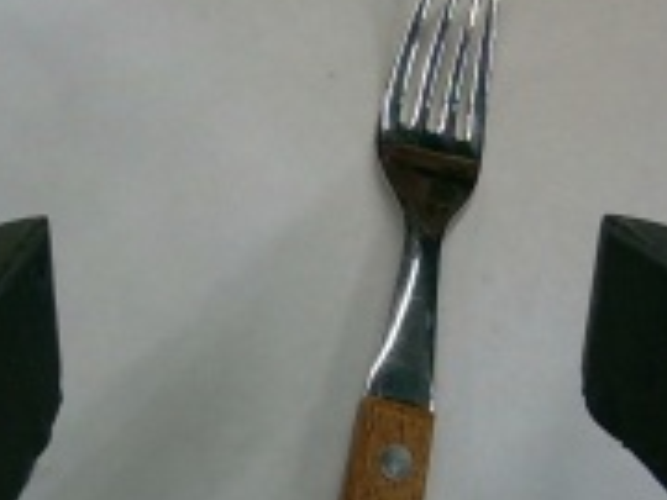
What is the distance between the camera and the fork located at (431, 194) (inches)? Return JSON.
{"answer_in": 6.8}
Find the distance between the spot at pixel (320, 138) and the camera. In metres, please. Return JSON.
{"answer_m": 0.175}
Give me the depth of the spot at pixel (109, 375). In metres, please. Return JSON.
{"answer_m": 0.145}
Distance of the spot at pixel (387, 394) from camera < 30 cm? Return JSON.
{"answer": true}
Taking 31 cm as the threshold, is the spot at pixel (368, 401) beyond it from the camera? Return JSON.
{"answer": false}
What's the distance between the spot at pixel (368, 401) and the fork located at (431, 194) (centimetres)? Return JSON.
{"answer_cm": 5.1}
